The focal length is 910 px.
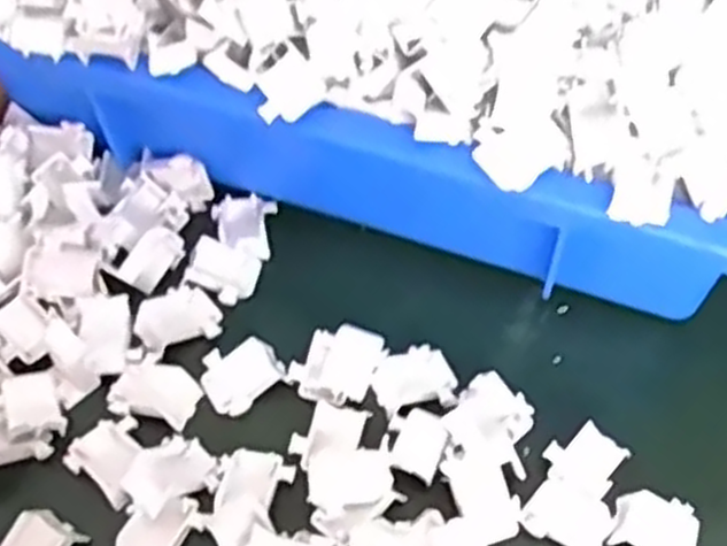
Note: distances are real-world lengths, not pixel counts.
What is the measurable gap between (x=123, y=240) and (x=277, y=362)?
3.48 inches

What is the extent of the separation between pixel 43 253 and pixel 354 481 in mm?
160

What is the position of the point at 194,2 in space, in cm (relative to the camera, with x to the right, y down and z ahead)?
(-6.6, -10.6, 38.7)

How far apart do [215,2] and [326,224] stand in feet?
0.365

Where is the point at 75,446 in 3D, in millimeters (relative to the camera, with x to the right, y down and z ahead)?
(-112, 69, 368)

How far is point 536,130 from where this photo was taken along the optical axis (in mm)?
354

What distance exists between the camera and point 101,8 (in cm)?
37.8

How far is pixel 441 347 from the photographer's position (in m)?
0.395

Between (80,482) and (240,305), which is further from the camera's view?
(240,305)

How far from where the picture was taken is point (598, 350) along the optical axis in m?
0.406

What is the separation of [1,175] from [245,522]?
0.194 m

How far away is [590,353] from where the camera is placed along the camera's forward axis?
404 mm

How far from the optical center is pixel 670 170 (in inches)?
13.80

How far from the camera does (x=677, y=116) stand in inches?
14.00

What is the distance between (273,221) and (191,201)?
1.57 inches

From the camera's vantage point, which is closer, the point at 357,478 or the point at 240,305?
the point at 357,478

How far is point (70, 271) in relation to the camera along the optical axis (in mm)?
406

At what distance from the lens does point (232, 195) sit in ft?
1.460

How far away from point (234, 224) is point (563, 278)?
155mm

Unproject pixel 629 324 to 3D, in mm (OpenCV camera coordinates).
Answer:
(127, 25, 420)
